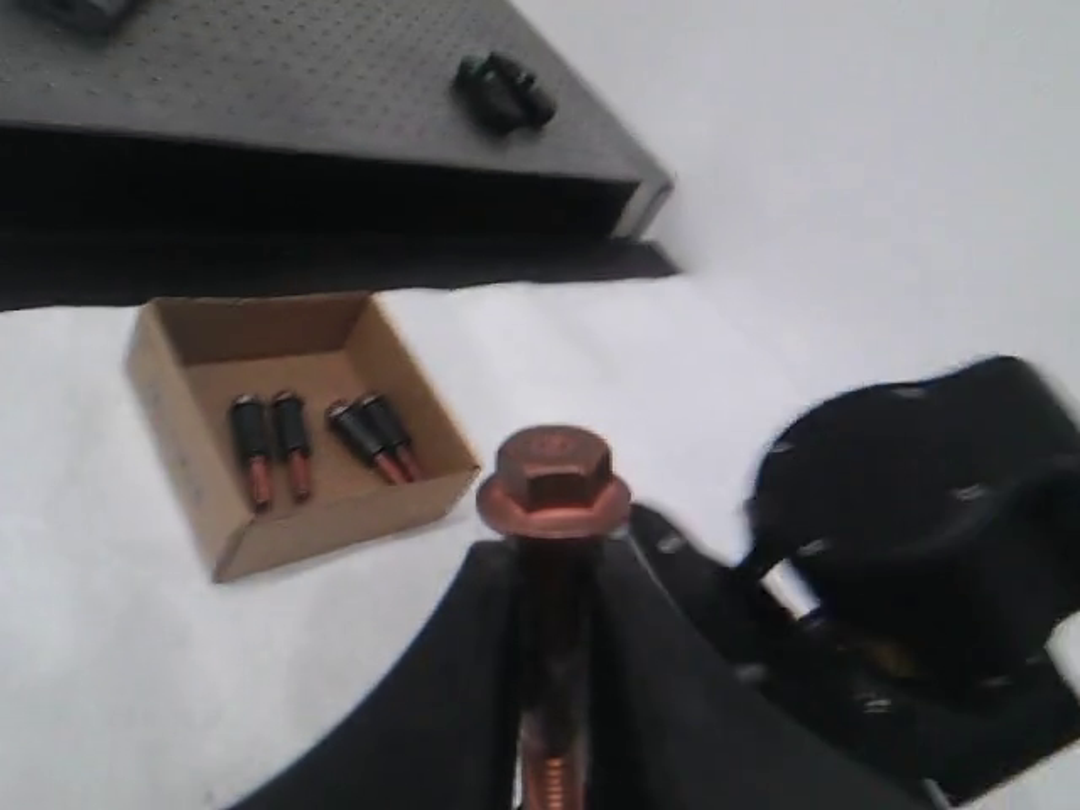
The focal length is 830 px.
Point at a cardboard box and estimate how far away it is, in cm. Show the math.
Pixel: (205, 353)
Edge pixels: (162, 460), (416, 363)
Size in pixels = sqrt((416 - 162)**2 + (460 - 363)**2) = 272 px
Physical size ~ 15.1 cm
Depth = focal length * physical size / size in pixels = 830 * 15.1 / 272 = 46.1 cm
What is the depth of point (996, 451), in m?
0.193
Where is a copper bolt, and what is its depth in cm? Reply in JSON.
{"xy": [552, 496], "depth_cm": 10.0}
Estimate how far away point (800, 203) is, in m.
0.804
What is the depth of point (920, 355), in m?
0.737
